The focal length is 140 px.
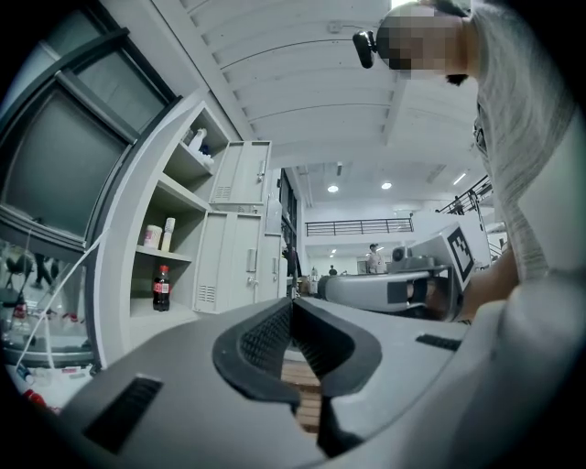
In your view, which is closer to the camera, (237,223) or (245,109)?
(237,223)

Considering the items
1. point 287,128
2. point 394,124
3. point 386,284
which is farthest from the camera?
point 287,128

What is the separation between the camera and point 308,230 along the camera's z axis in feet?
12.532

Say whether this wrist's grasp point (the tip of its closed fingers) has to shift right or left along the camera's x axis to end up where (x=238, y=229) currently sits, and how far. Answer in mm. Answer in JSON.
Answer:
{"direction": "left", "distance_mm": 237}

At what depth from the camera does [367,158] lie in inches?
67.20

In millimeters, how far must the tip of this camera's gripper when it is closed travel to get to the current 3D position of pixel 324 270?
3788

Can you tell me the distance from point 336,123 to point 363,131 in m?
0.401

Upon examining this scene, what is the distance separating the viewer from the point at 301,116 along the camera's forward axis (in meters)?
1.386

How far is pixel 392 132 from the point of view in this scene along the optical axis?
4.036 ft

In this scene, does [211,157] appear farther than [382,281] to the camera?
Yes

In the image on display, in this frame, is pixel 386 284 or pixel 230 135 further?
pixel 230 135

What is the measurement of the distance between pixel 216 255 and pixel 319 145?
2001 mm

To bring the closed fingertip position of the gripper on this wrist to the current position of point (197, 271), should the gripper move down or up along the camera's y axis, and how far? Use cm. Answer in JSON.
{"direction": "down", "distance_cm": 9.7}

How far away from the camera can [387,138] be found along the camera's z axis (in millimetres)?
1352

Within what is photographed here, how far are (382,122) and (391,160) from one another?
2.000 ft

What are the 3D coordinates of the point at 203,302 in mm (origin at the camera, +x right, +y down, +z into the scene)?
(-346, 271, 448)

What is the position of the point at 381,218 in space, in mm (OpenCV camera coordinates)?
(2667, -452, 3691)

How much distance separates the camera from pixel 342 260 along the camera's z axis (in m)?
3.666

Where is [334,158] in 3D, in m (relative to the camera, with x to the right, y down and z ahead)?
(0.594, -1.065, 1.747)

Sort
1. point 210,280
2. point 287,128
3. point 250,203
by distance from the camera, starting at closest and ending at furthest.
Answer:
point 210,280, point 250,203, point 287,128

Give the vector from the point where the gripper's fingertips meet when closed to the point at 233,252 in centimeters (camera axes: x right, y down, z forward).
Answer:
(-24.4, 2.2, 40.8)

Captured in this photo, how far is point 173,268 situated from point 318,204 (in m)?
3.857

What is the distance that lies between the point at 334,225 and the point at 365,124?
2739 mm

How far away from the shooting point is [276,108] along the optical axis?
128.7 centimetres

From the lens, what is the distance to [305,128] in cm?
154.9

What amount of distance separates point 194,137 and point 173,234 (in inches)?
19.89

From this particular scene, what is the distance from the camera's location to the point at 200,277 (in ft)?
1.564
